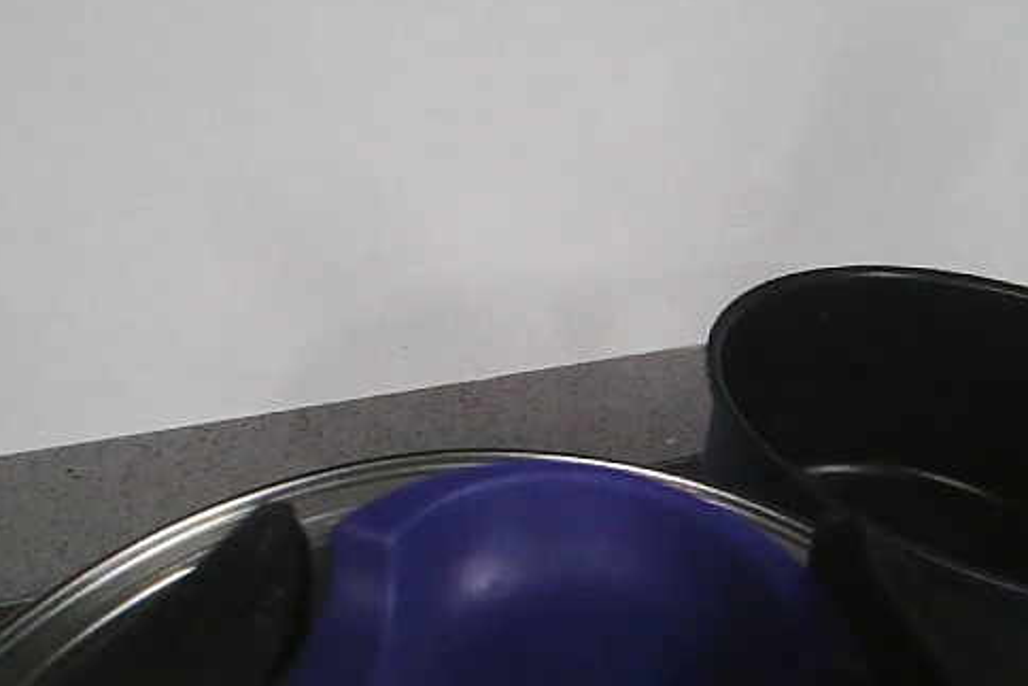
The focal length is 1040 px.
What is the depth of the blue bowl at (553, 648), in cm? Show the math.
Physical size ≈ 4.9 cm
Opposite edges: (302, 650), (854, 650)
Size in pixels = 854 - 302 = 552 px
Depth = focal length * physical size / size in pixels = 1040 * 4.9 / 552 = 9.2 cm
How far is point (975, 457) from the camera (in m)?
0.404
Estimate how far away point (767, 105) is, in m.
0.548
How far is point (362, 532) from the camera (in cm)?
10.1
